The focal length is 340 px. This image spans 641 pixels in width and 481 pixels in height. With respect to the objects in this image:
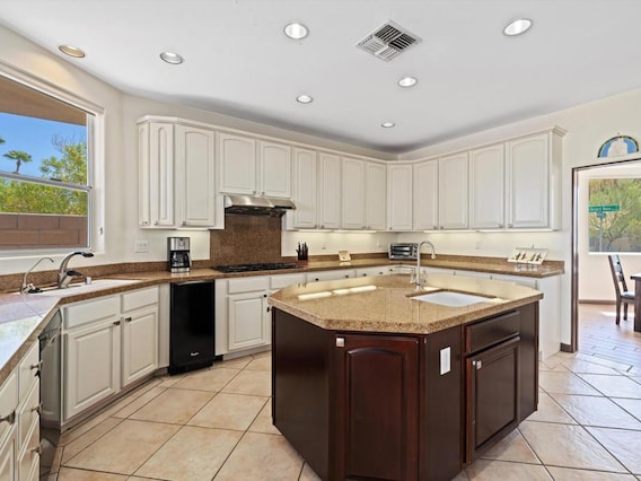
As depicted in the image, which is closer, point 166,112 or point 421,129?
point 166,112

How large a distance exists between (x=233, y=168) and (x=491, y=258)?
3519 millimetres

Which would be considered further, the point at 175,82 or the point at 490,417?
the point at 175,82

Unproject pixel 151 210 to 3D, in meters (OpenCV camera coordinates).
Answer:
(-1.69, -0.30, 3.44)

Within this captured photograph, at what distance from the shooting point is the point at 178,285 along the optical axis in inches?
125

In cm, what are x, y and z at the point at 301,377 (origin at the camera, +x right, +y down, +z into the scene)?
(-10, 75, 184)

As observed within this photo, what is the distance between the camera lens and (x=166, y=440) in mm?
2216

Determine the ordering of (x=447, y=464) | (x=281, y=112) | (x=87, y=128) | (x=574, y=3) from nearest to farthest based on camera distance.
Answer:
(x=447, y=464), (x=574, y=3), (x=87, y=128), (x=281, y=112)

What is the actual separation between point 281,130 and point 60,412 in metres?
3.64

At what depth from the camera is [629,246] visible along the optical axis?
597 centimetres

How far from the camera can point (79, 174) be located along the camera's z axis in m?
3.12

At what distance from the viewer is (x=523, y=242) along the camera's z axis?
414 centimetres

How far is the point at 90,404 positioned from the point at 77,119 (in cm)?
240

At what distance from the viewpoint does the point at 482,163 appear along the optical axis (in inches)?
166

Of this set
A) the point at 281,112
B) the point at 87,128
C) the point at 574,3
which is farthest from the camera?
the point at 281,112

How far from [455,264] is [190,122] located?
3588mm

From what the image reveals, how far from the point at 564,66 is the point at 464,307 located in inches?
94.5

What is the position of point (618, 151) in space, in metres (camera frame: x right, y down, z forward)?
(3.03, -0.90, 3.32)

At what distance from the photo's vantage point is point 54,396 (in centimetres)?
206

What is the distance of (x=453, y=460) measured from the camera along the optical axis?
1.67 meters

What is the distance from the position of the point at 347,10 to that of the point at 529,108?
106 inches

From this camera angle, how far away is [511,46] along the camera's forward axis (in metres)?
2.45
